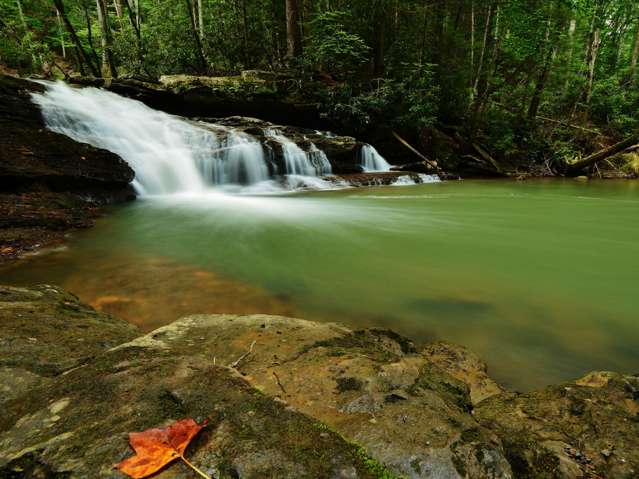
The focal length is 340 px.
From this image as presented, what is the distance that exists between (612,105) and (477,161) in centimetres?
1013

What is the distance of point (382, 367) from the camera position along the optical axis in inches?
60.7

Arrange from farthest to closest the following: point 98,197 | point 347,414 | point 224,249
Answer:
point 98,197 > point 224,249 > point 347,414

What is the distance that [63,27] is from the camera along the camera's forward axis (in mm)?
21344

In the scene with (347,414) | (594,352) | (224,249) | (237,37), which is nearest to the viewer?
(347,414)

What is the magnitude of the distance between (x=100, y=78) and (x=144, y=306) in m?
13.5

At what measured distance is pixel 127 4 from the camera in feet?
69.6

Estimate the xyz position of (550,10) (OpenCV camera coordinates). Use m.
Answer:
(8.71, -8.61, 11.97)

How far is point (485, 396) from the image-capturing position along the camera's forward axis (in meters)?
1.83

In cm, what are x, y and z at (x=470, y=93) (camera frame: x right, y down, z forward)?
(723, -694, 1540)

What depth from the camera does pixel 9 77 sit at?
1016 centimetres

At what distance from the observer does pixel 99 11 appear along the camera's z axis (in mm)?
17561

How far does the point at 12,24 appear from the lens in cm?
816

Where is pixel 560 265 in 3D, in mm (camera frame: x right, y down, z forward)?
(3007, 323, 3940)

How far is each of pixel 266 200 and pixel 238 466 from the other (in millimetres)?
8117

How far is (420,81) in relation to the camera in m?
13.4

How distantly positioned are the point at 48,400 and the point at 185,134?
36.8 feet

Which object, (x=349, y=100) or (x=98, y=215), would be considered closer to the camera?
(x=98, y=215)

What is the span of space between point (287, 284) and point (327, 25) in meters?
12.1

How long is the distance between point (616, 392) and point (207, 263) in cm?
399

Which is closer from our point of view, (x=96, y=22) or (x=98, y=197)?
(x=98, y=197)

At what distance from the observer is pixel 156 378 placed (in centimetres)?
127

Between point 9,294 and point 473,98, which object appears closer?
point 9,294
